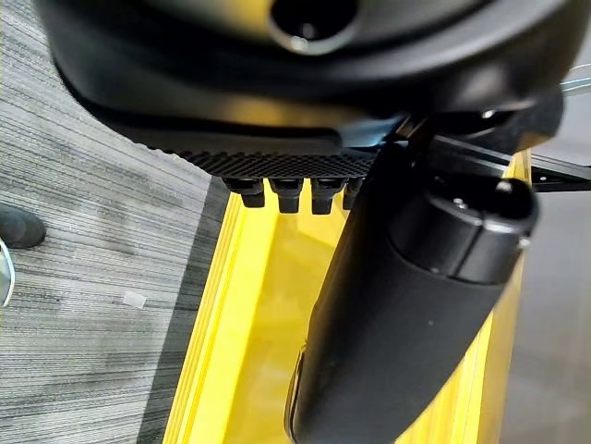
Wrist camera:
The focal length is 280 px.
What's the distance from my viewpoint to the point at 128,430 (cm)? 53.8 cm.
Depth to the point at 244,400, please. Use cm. Roughly 51.2 cm from the viewpoint.
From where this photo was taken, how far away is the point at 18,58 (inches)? Looks like 15.7 in.
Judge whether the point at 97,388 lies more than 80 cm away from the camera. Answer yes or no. no
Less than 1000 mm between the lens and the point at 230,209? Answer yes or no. yes
